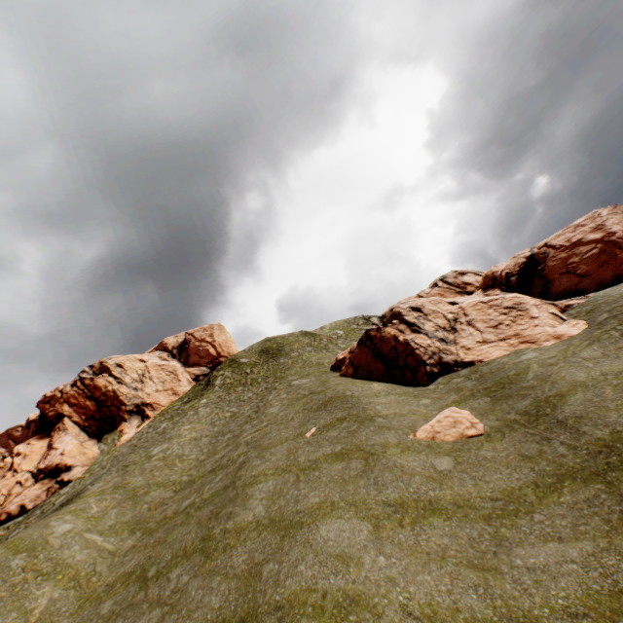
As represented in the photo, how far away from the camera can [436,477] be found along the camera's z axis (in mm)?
10984

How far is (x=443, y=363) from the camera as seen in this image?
66.8 feet

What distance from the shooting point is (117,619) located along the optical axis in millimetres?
10438

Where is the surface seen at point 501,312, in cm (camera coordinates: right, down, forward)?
(1303, 10, 2133)

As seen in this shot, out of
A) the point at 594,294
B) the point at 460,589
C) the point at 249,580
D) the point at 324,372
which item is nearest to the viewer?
the point at 460,589

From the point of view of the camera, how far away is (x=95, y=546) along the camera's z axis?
597 inches

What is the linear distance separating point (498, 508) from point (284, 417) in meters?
15.0

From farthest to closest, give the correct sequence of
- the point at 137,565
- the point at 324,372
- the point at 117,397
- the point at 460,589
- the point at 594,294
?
the point at 117,397 > the point at 324,372 > the point at 594,294 > the point at 137,565 > the point at 460,589

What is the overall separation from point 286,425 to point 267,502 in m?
7.63

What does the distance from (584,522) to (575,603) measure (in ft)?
6.67

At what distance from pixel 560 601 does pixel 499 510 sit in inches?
102

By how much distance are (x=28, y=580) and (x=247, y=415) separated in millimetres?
16025

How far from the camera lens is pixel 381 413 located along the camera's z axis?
16859 millimetres

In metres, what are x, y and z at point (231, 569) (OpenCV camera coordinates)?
(-2.55, 8.20, 9.88)

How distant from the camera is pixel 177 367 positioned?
45.7m

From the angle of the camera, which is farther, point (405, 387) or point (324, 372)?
point (324, 372)

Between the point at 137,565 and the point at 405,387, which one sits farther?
the point at 405,387

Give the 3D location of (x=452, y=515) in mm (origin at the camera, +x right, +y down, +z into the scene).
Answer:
(4195, 6081, 9289)

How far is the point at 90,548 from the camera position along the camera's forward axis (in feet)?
49.1

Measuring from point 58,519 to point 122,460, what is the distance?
34.5 ft

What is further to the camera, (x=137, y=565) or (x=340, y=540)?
(x=137, y=565)

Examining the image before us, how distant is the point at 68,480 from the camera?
29.9 meters

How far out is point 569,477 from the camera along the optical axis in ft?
28.7
